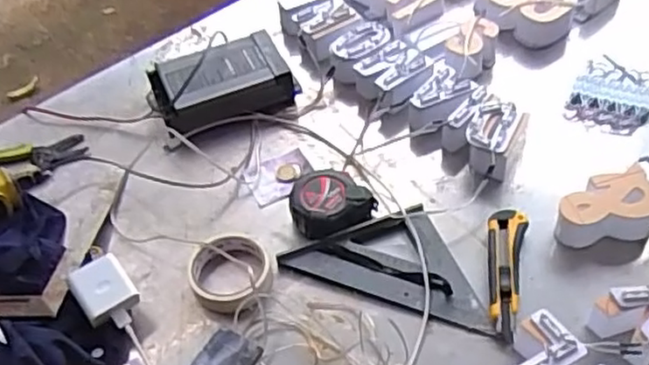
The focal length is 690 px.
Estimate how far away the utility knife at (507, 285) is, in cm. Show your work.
Edges: (513, 209), (499, 336)
Physical span across the line of sight ≈ 13.4 cm
Apparent span = √((513 − 499)² + (336 − 209)²) = 128 px
Depth = focal length × physical span / apparent span = 690 × 13.4 / 128 = 72.2 cm
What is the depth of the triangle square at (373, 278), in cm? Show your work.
Edges: (277, 256), (495, 329)
Physical span across the line of sight ≈ 24.9 cm
Apparent span = √((495 − 277)² + (329 − 256)²) = 230 px
Depth = focal length × physical span / apparent span = 690 × 24.9 / 230 = 74.7 cm
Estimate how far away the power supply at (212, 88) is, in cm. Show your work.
Edges: (156, 106), (287, 64)
Physical span across the line of sight ≈ 18.5 cm
Apparent span = √((287 − 156)² + (106 − 64)²) = 138 px
Depth = focal length × physical span / apparent span = 690 × 18.5 / 138 = 92.5 cm
